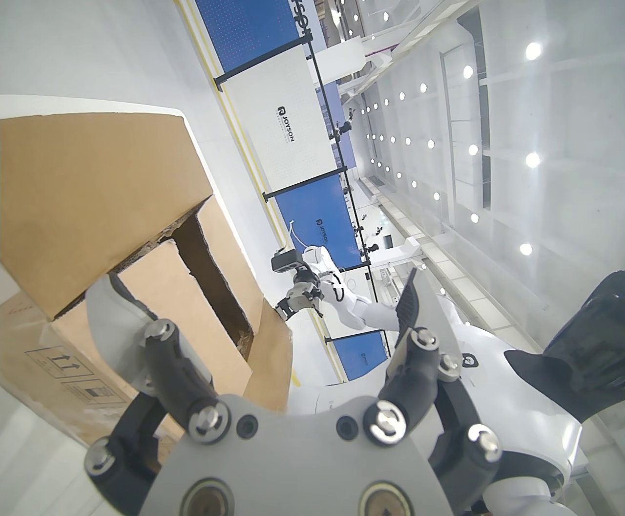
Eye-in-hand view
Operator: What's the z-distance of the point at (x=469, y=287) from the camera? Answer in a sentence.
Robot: The point at (x=469, y=287) is at a depth of 519.3 centimetres.
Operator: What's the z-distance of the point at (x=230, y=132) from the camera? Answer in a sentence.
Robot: The point at (x=230, y=132) is at a depth of 266.3 centimetres.
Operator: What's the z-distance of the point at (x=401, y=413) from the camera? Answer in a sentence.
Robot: The point at (x=401, y=413) is at a depth of 6.1 centimetres.
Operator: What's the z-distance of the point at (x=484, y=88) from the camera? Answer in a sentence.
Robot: The point at (x=484, y=88) is at a depth of 364.9 centimetres.
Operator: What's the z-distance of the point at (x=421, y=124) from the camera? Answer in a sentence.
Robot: The point at (x=421, y=124) is at a depth of 543.3 centimetres.
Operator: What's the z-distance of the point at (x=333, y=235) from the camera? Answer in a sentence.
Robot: The point at (x=333, y=235) is at a depth of 340.8 centimetres.
